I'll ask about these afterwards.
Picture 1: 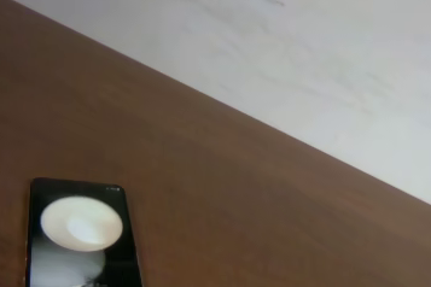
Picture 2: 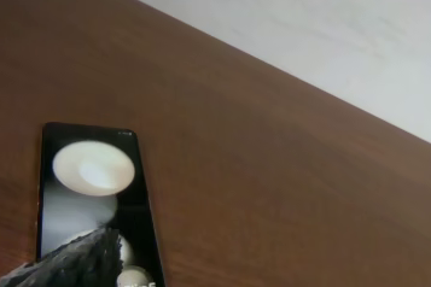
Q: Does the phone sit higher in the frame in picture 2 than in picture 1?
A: Yes
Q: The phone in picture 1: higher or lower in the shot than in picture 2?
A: Lower
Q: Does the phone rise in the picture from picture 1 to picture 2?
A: Yes
